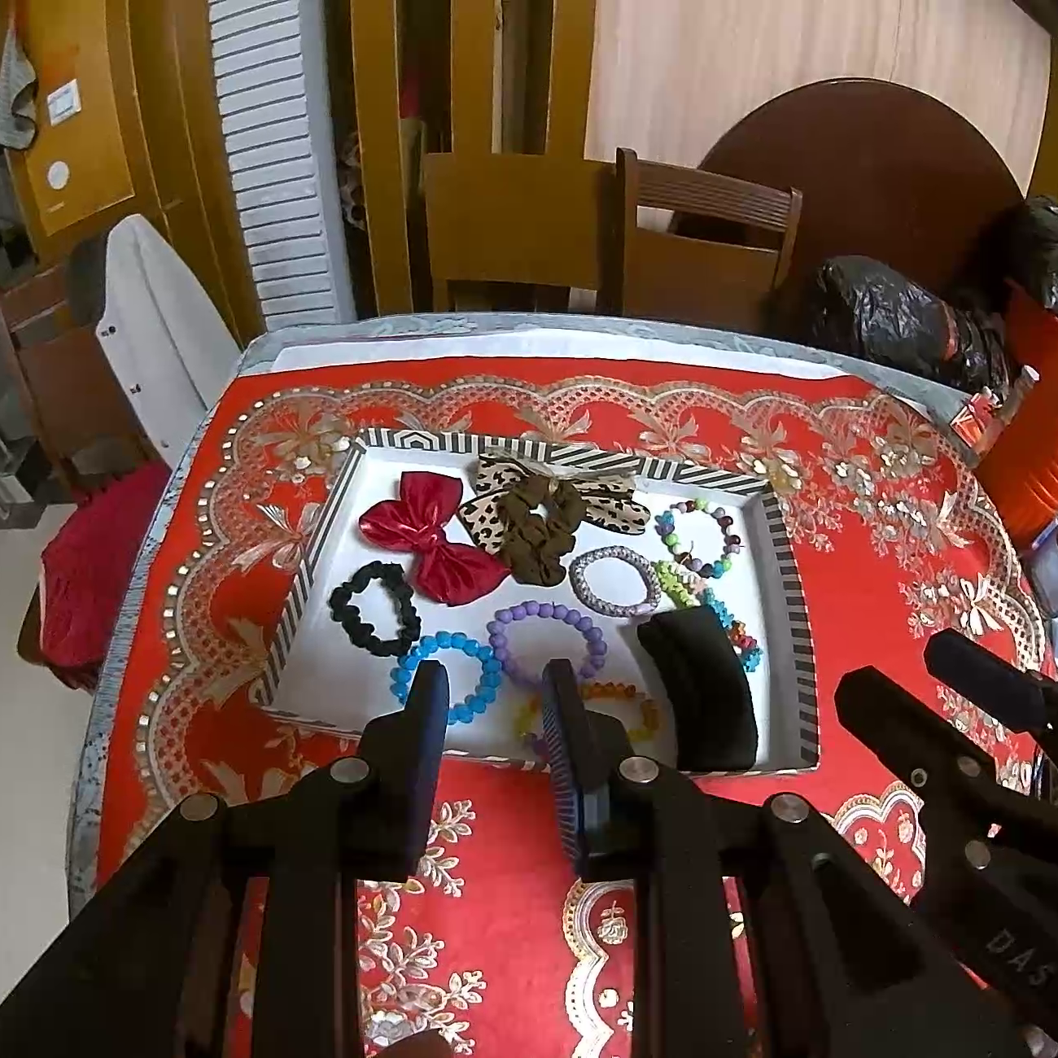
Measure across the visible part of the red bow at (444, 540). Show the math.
Actual span: about 9.3 cm
Edges: (400, 497), (493, 589)
Span in pixels = sqrt((493 - 400)^2 + (589 - 497)^2) = 131 px
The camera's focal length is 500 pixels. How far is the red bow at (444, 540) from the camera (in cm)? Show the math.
Distance = focal length * actual span / span in pixels = 500 * 9.3 / 131 = 35.5 cm
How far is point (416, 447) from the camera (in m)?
0.38
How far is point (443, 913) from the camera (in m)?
0.22
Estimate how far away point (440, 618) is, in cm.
32.1
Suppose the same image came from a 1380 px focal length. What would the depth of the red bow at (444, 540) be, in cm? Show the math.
Distance = focal length * actual span / span in pixels = 1380 * 9.3 / 131 = 98.0 cm
